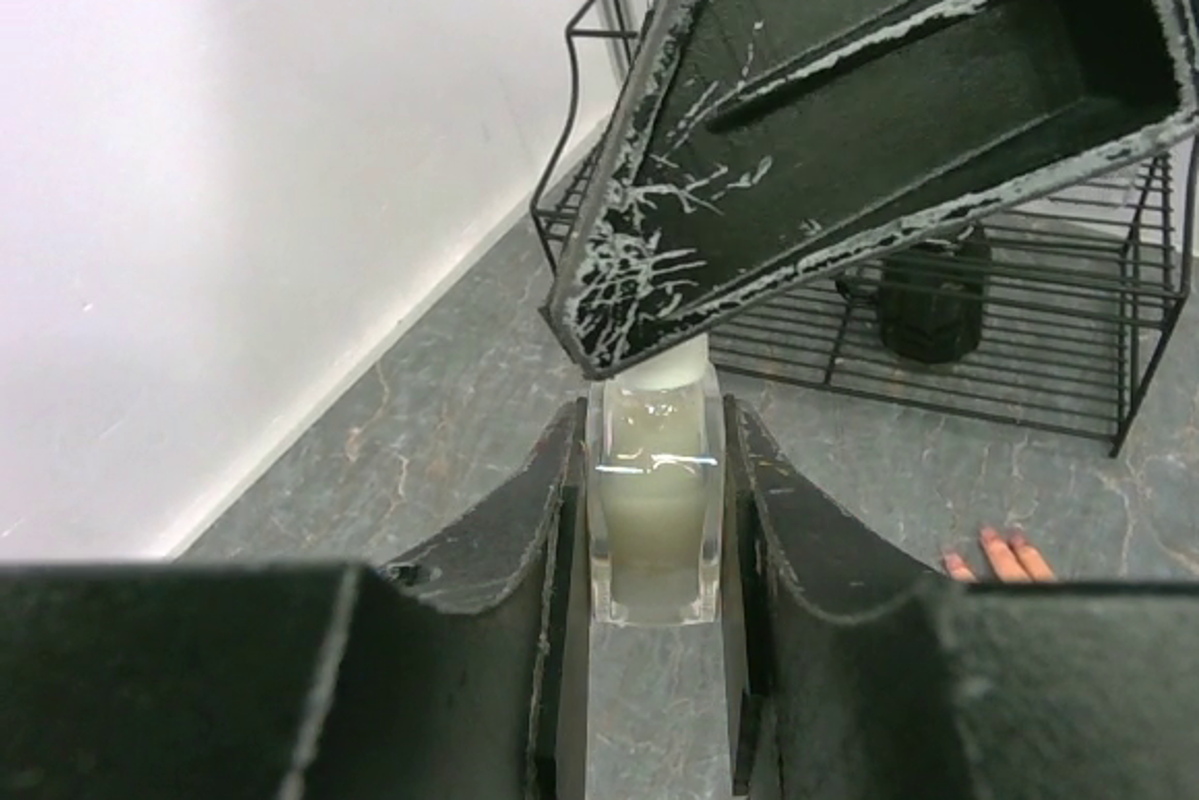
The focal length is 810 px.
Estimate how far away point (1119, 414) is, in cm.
58.7
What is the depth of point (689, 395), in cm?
12.1
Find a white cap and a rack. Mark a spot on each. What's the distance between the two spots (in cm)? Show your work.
White cap: at (683, 366), depth ≈ 12.0 cm
Rack: at (1100, 337), depth ≈ 64.0 cm
Difference across the image ≈ 33.8 cm
Depth difference = 64.0 - 12.0 = 52.0 cm
Distance = √(difference across the image² + depth difference²) = √(33.8² + 52.0²) = 62.0 cm
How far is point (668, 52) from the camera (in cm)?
9.9
